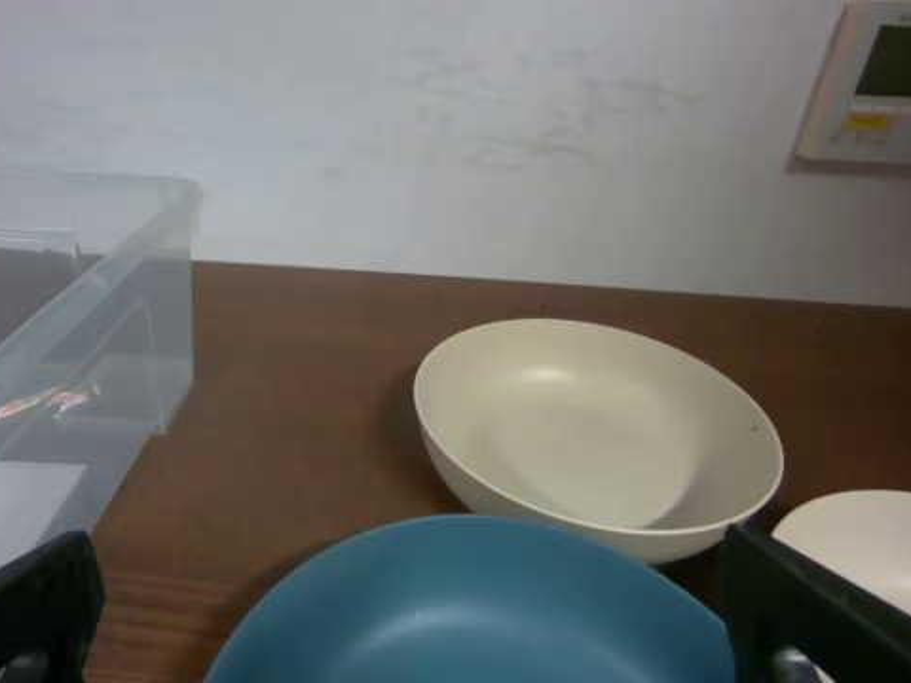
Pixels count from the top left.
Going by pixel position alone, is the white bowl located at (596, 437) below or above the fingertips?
In the photo, the white bowl located at (596, 437) is above the fingertips.

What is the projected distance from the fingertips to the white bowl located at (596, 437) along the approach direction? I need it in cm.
About 26.8 centimeters, forward only.

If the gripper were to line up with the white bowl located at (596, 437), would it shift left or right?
Hmm, right.

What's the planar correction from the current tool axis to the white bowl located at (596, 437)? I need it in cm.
The alignment correction needed for the white bowl located at (596, 437) in gripper coordinates is 13.0 centimeters right and 15.3 centimeters down.

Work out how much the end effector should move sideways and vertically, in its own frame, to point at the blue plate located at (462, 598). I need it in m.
The sideways and vertical offset from the gripper's axis to the blue plate located at (462, 598) is 0.029 meters right and 0.143 meters down.

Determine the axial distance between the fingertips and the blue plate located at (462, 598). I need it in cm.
Something like 12.6 centimeters.

